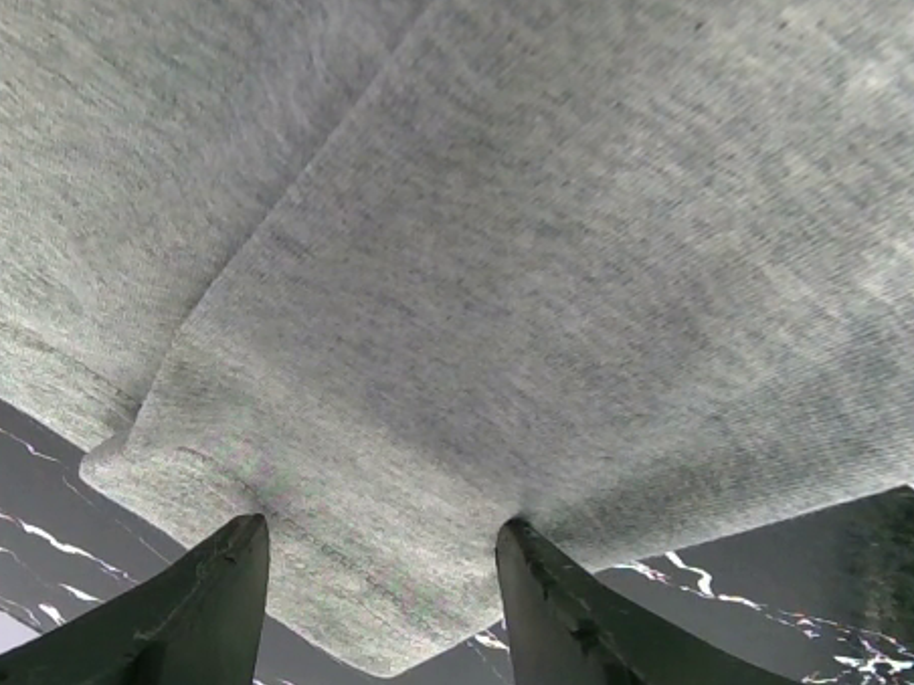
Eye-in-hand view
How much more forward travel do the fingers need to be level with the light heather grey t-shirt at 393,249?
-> 0.6 cm
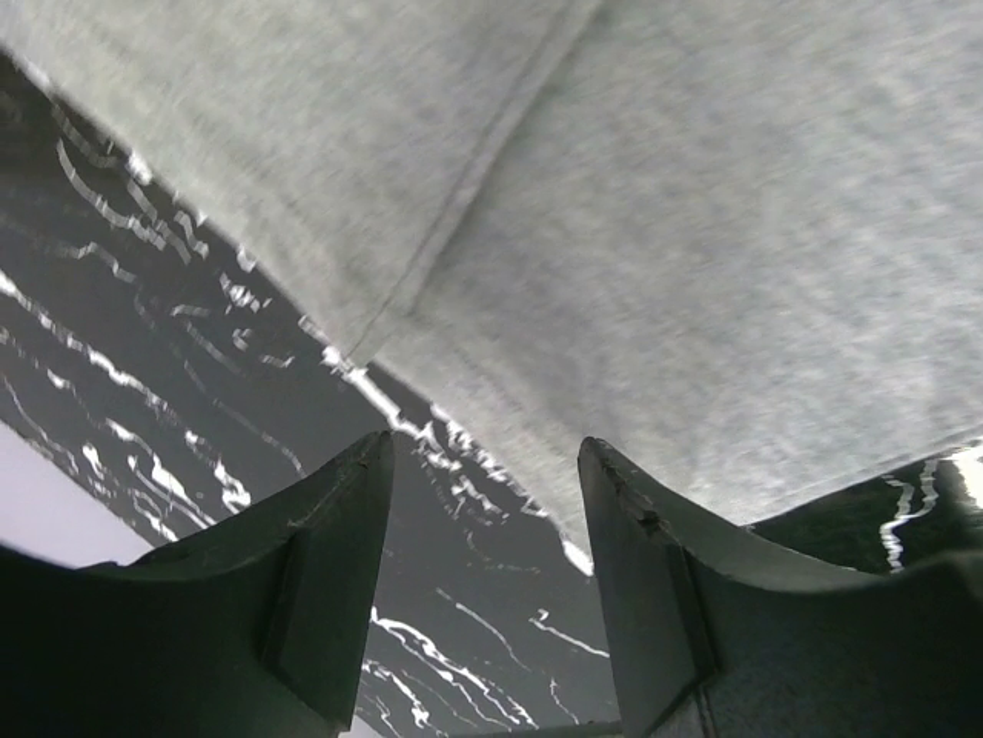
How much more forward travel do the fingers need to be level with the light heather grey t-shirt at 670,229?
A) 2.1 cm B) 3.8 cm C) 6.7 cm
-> A)
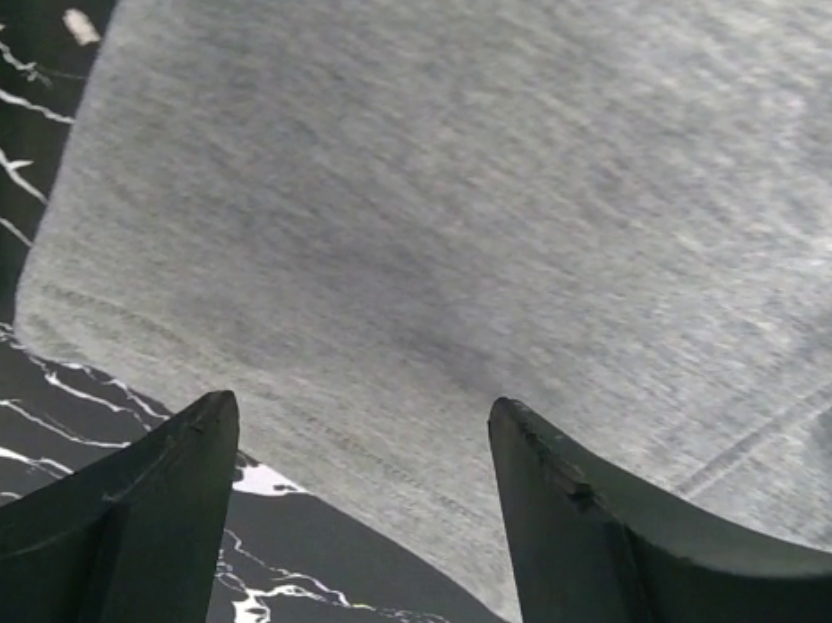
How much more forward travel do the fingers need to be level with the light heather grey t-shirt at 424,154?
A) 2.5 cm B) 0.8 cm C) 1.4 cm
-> A)
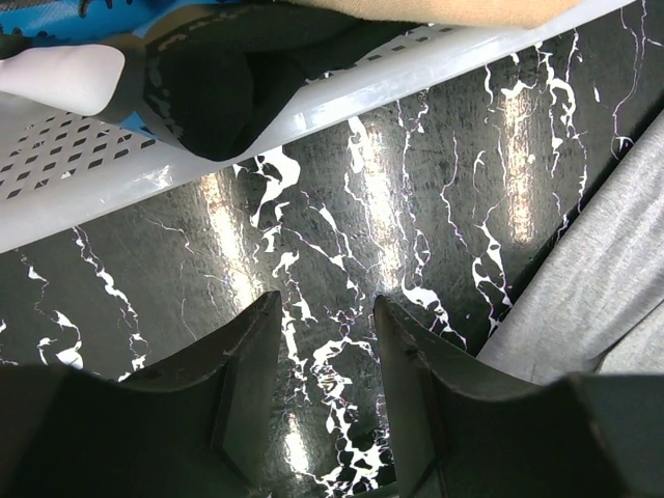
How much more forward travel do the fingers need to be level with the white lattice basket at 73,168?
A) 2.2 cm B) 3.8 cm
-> B)
